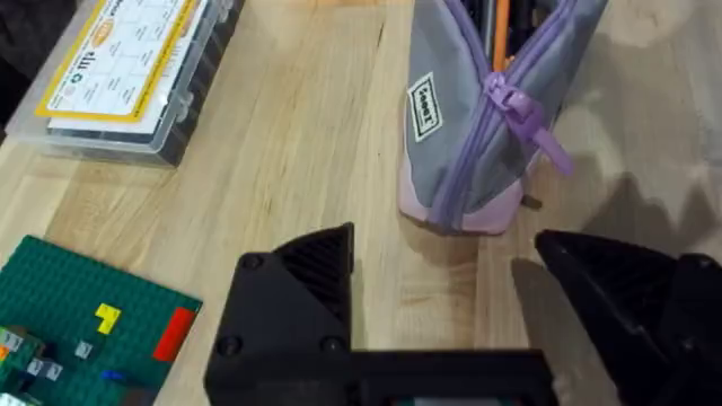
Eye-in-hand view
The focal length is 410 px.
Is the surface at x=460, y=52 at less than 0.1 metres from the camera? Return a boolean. False
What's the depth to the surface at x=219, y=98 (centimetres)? Roughly 35.0 centimetres.
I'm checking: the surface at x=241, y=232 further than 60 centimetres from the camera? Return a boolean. False
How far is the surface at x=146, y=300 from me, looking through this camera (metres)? Roughly 0.279 metres.
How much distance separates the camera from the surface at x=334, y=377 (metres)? Roughly 0.108 metres.
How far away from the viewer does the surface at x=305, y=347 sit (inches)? Roughly 4.9 inches.
